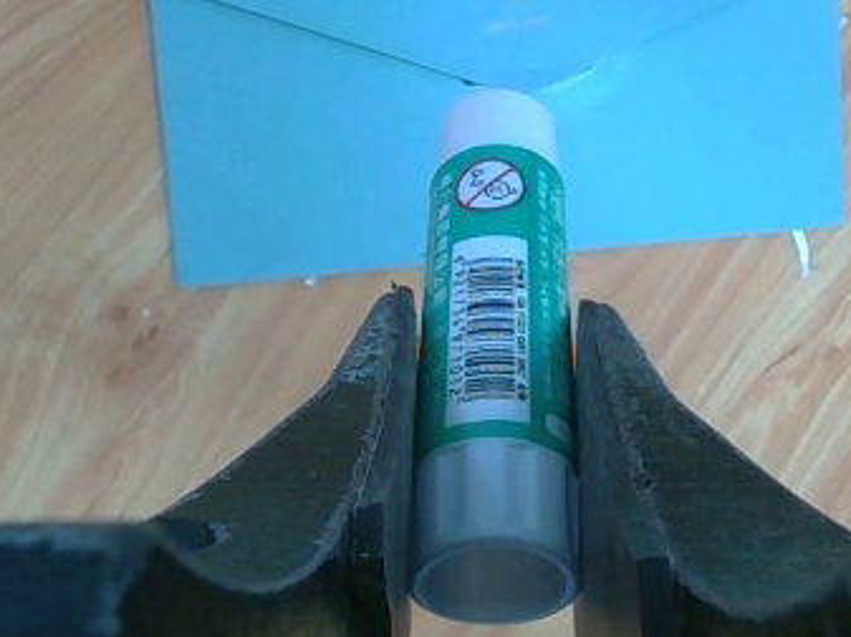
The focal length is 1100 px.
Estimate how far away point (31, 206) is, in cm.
32.7
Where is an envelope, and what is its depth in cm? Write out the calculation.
Position in the image: (647, 11)
Edge pixels: (160, 105), (838, 74)
Apparent size = sqrt((838 - 160)^2 + (105 - 74)^2) = 679 px
Physical size: about 22.0 cm
Depth = focal length * physical size / apparent size = 1100 * 22.0 / 679 = 35.6 cm
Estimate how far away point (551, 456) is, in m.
0.119
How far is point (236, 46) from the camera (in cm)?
33.3
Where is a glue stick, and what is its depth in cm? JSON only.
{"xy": [491, 441], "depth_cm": 11.8}
